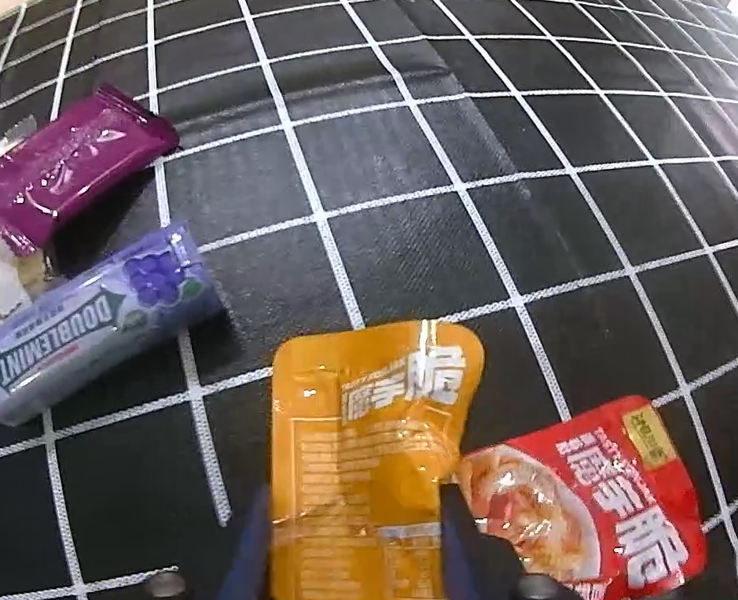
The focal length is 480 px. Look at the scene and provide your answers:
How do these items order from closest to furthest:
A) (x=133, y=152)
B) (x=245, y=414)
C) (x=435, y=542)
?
1. (x=435, y=542)
2. (x=245, y=414)
3. (x=133, y=152)

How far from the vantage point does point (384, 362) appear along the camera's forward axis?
128 mm

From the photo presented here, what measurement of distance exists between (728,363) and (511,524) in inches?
4.40

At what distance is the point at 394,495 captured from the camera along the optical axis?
4.45 inches

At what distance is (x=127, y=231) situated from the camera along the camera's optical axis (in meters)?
0.152

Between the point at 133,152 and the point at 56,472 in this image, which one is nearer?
the point at 56,472

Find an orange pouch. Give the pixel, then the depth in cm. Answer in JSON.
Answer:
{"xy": [366, 471], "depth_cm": 11.7}

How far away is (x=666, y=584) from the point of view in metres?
0.104

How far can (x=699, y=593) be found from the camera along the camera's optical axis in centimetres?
10.7

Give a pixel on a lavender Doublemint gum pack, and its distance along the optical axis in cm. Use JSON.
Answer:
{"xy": [99, 333], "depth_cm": 11.9}

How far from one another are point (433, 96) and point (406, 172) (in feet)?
0.156

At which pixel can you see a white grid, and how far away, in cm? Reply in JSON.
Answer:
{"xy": [464, 187], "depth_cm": 16.7}

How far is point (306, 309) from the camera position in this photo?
0.142m

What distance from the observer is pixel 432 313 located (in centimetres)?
14.4

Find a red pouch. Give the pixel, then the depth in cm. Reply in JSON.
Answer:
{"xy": [602, 502], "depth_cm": 11.5}

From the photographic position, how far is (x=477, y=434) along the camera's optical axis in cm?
12.8

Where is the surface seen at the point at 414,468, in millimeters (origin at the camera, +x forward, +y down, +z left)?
(114, 41, -12)

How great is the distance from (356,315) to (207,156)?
0.280ft

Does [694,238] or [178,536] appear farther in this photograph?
[694,238]

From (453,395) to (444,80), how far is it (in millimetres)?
142

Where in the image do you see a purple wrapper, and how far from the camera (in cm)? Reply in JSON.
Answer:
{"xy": [75, 168], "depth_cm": 14.7}

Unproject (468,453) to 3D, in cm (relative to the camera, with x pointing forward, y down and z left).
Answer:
(12.5, 4.1, -2.7)
